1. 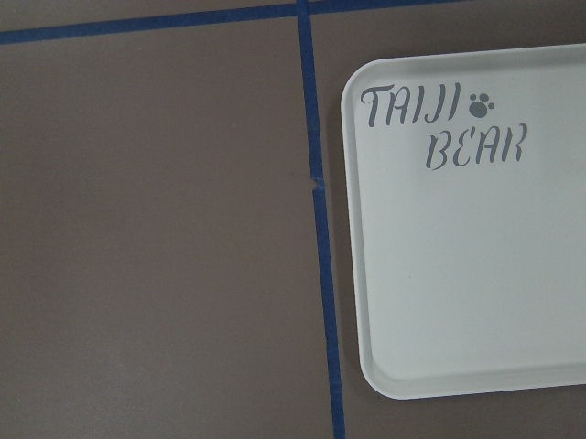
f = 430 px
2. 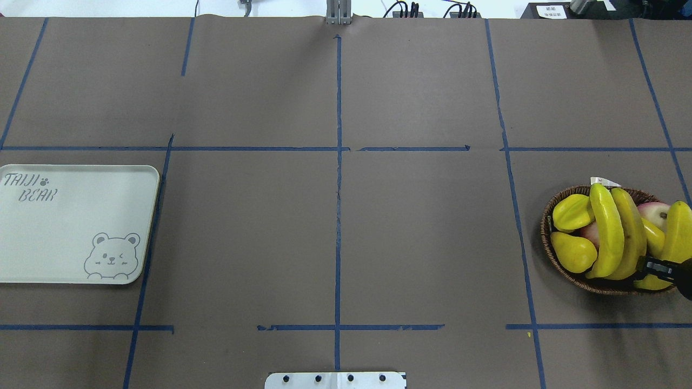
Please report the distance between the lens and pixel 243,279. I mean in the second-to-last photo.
Approx. 345 millimetres.
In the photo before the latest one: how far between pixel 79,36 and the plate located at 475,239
Approx. 351 millimetres.
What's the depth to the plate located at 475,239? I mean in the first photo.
Approx. 340 millimetres.
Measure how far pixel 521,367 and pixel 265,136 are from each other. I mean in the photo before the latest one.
Approx. 280 millimetres.
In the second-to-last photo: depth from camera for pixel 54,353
Approx. 350 millimetres.
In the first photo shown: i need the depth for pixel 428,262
Approx. 341 millimetres.
